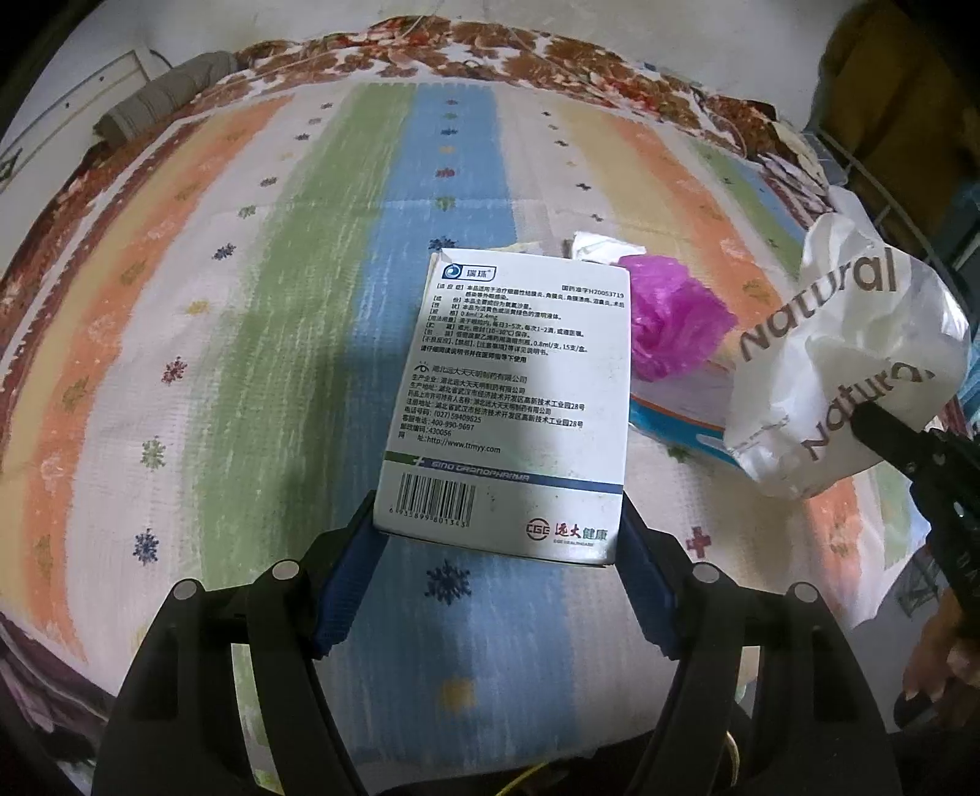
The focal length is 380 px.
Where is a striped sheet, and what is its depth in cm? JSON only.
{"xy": [258, 319], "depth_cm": 21.6}
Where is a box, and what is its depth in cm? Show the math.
Location: (509, 405)
Endpoints: (398, 389), (628, 420)
Size in pixels = √((628 − 398)² + (420 − 389)²) = 232 px
Real size ≈ 6.9 cm
Distance = focal length × real size ÷ size in pixels = 380 × 6.9 ÷ 232 = 11.3 cm
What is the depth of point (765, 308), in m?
0.320
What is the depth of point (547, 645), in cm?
15.8
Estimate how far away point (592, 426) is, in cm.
10.5
